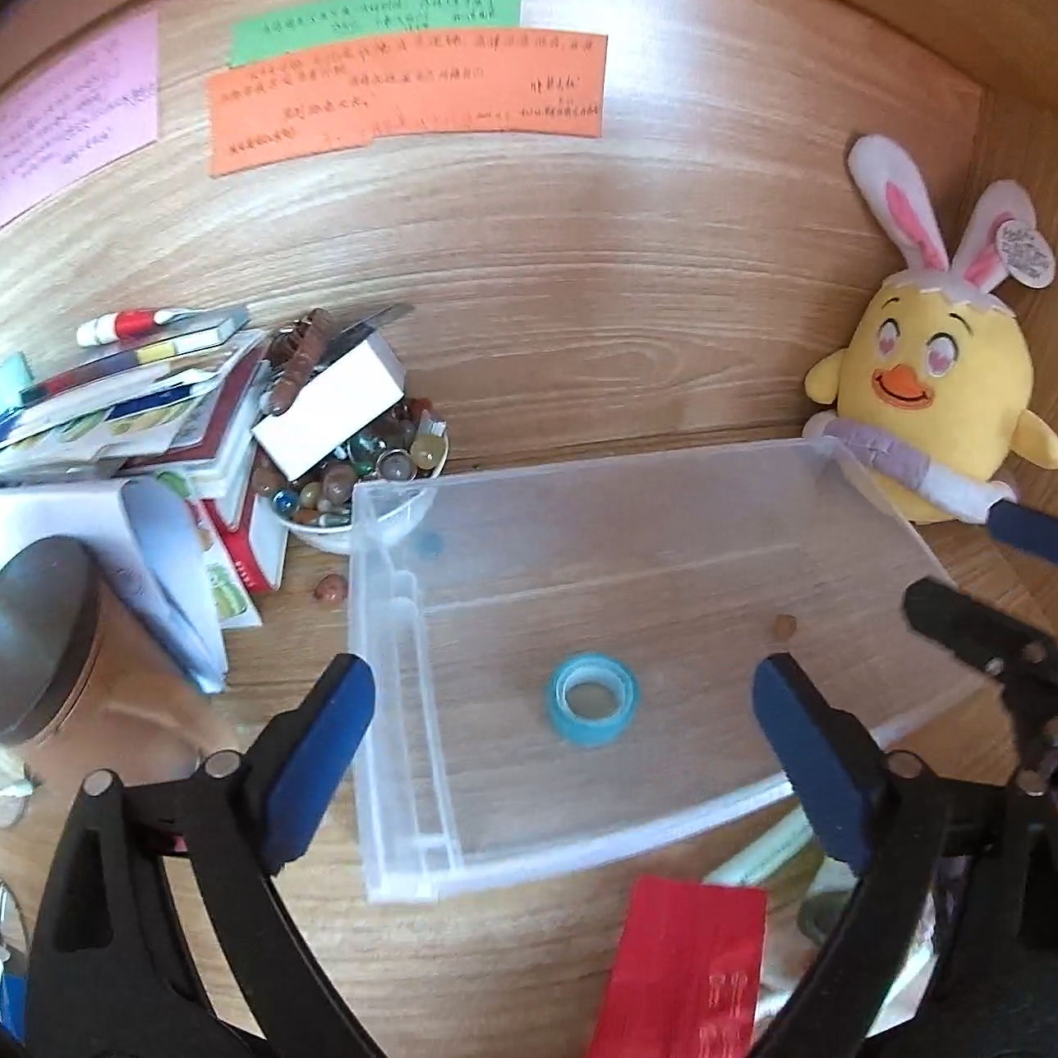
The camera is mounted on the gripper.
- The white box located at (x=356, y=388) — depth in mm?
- roughly 214 millimeters
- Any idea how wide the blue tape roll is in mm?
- roughly 39 millimeters
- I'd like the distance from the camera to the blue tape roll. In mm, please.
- roughly 214 millimeters
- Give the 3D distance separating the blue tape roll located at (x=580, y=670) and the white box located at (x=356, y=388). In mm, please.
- roughly 163 millimeters
